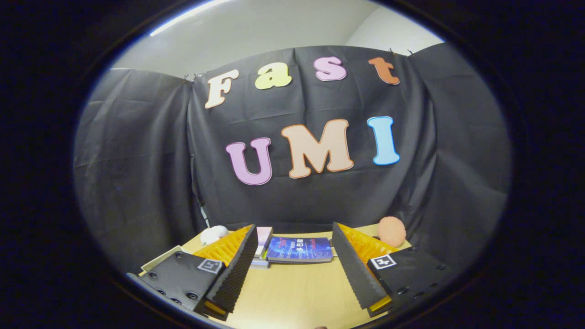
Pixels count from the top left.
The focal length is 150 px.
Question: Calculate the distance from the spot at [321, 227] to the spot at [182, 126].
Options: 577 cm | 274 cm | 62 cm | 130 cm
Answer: 130 cm

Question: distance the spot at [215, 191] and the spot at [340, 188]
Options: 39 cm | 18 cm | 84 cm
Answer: 84 cm

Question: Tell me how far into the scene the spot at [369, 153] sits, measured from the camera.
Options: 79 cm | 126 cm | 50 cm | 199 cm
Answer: 79 cm

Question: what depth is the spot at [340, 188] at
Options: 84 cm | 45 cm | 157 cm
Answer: 84 cm

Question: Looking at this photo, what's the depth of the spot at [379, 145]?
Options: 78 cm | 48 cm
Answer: 78 cm

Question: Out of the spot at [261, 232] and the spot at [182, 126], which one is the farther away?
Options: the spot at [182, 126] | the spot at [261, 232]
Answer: the spot at [182, 126]

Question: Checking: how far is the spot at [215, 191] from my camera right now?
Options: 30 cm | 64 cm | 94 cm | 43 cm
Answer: 94 cm

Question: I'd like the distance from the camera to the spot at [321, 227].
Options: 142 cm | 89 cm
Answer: 89 cm

